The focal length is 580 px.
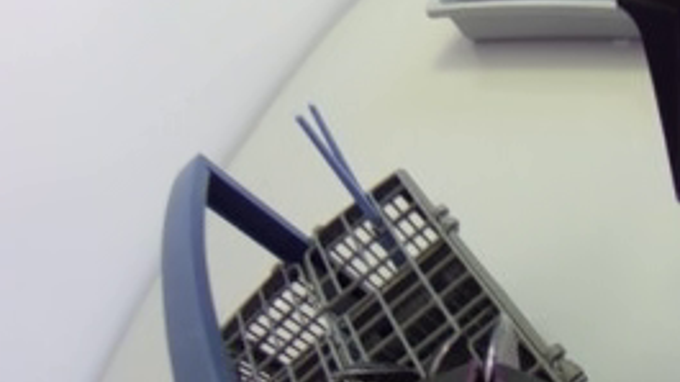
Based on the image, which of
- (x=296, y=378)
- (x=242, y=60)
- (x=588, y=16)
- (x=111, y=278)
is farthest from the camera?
(x=242, y=60)

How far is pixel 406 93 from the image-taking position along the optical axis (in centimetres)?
59.6

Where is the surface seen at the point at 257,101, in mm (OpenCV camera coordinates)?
(-119, -126, 816)

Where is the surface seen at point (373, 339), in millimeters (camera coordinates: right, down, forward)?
(14, 65, 251)

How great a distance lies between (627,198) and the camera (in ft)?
1.13

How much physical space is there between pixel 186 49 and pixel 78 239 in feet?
0.90

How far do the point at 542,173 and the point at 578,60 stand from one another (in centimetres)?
12.7

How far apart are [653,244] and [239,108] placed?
606mm

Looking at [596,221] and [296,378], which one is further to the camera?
[596,221]

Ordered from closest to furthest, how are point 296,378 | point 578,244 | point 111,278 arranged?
point 296,378 → point 578,244 → point 111,278

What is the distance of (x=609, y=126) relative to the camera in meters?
0.39

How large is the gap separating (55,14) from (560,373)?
678 millimetres

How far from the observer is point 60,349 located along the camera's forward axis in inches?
25.80

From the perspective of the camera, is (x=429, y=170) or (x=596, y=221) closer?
(x=596, y=221)

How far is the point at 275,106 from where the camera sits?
30.91 inches

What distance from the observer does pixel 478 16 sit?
52.9 cm

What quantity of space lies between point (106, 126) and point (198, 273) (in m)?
0.57

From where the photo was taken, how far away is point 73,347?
66.7 cm

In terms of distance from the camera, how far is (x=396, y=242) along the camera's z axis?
0.28m

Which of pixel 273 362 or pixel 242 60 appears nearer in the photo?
pixel 273 362

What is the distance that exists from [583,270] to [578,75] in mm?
193

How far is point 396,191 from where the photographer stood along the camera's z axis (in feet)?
0.99

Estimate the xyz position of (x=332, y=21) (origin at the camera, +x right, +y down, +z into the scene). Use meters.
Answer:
(-0.020, -0.262, 0.882)
